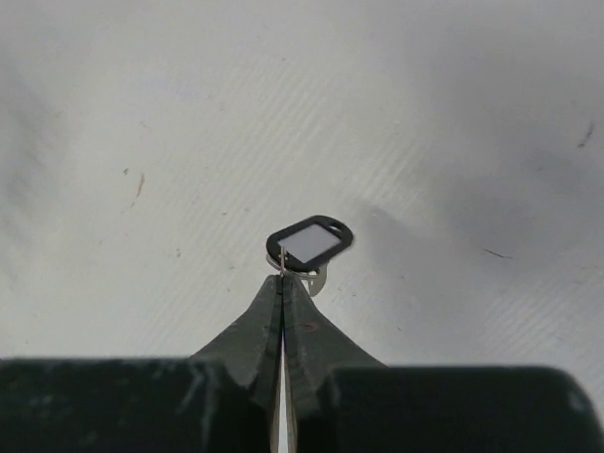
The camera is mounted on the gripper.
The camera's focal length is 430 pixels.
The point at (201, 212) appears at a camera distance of 28.5 centimetres.
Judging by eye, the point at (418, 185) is 23.4 centimetres from the camera.
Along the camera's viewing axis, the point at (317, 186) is 25.4 centimetres out.
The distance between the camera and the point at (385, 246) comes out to 24.3 centimetres.
